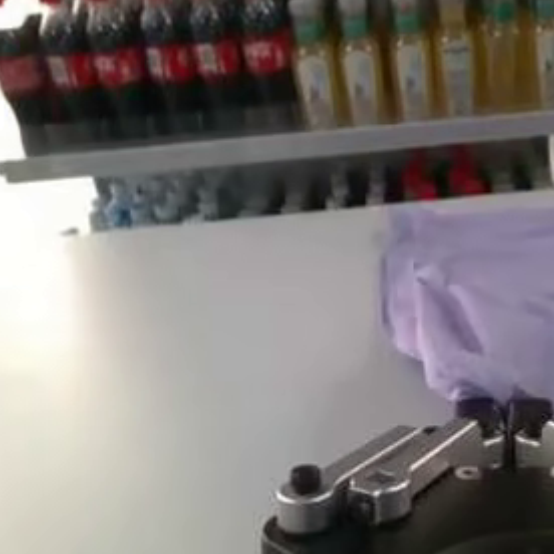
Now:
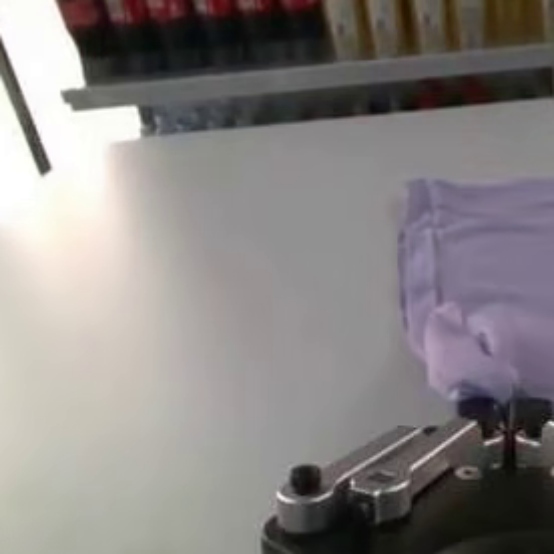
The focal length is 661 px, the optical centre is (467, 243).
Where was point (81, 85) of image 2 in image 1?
[19, 155]
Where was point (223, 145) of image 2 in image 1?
[145, 248]
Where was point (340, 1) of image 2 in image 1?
[313, 63]
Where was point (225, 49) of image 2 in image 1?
[184, 116]
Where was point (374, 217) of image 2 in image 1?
[328, 371]
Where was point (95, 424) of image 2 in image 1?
out of view
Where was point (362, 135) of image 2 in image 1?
[323, 235]
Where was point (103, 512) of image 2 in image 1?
out of view
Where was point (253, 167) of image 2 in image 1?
[177, 283]
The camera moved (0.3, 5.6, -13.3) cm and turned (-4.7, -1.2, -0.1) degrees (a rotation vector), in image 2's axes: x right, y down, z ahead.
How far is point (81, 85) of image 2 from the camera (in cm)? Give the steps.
Match in image 1: (19, 155)
Lens distortion: too large to triangulate
Estimated depth ≈ 113.7 cm
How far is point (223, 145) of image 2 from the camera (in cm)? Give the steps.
Match in image 1: (145, 248)
Lens distortion: small
Corrected for the turn = (145, 248) rotated by (4.7, 1.2, 0.1) degrees = (161, 193)
Disparity in x = 161 − 223 = -62 px
Pixels from centre = 161 − 467 = -306 px
Depth = (focal length × move right − pixels from centre × move ahead) ÷ disparity = (661 × 0.3 − (-306) × (-13.3)) ÷ (-62) = (198.3 − 4069.8) ÷ (-62) = -3871.5 ÷ (-62) = 62.4 cm
